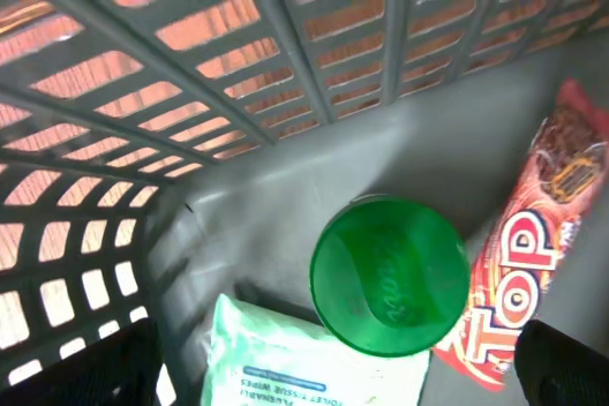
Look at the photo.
(1) Put a dot at the midpoint of the green-lidded bottle near (390, 276) and the red TOP snack pack near (529, 254): is the green-lidded bottle near (390, 276) to the dot's right or left?
Solution: left
(2) Which side should I shove the red TOP snack pack near (529, 254) from, left or right, so it slides out of the frame across the closer side edge?
Solution: left
